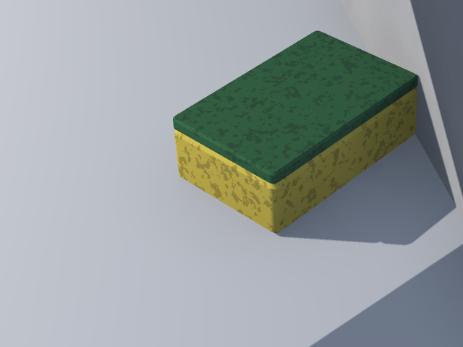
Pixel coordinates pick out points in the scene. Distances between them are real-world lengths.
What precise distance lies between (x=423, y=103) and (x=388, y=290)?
0.316 feet

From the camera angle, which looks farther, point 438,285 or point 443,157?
point 443,157

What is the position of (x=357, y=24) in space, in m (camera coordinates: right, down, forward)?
(0.064, -0.076, 0.585)

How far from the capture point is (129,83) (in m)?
0.562

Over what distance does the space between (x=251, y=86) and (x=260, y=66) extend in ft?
0.053

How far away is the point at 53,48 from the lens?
1.940 feet

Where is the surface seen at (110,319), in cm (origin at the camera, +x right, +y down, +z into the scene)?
(-4.6, 5.6, 43.5)

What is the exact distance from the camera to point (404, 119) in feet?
1.641

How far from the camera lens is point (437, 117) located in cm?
48.0

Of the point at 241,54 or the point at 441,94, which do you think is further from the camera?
the point at 241,54

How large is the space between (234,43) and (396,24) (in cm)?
10.0

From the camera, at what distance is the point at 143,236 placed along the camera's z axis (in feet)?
1.548

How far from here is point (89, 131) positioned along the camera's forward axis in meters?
0.532

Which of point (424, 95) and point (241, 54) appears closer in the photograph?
point (424, 95)

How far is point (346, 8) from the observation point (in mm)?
600

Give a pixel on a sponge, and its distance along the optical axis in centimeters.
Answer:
(295,129), 46.9 centimeters

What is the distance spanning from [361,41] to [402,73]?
0.087m

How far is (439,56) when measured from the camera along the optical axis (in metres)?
0.463
